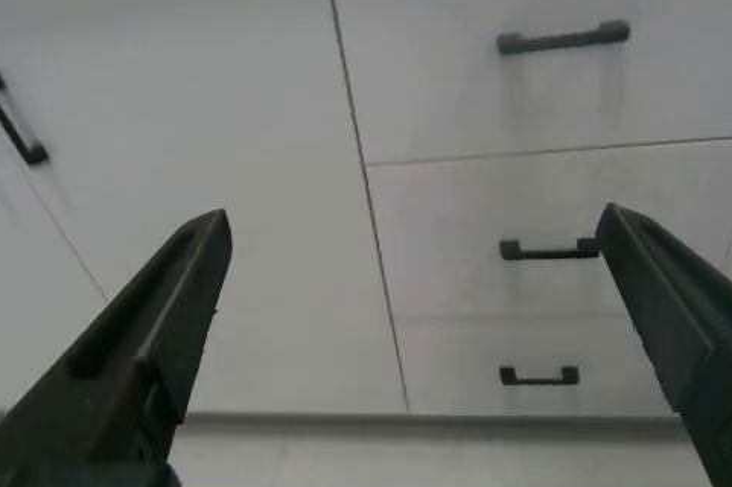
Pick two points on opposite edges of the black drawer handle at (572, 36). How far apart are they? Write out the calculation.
Real size ≈ 11.0 cm
Endpoints: (498, 45), (629, 30)
Size in pixels = √((629 − 498)² + (45 − 30)²) = 132 px
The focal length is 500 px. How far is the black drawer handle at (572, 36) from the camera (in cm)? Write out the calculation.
Depth = focal length × real size ÷ size in pixels = 500 × 11.0 ÷ 132 = 41.7 cm
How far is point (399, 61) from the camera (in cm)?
45.7
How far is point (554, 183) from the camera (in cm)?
51.5
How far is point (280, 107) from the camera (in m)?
0.494
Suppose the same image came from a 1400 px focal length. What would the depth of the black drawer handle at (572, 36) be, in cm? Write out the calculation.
Depth = focal length × real size ÷ size in pixels = 1400 × 11.0 ÷ 132 = 116.7 cm
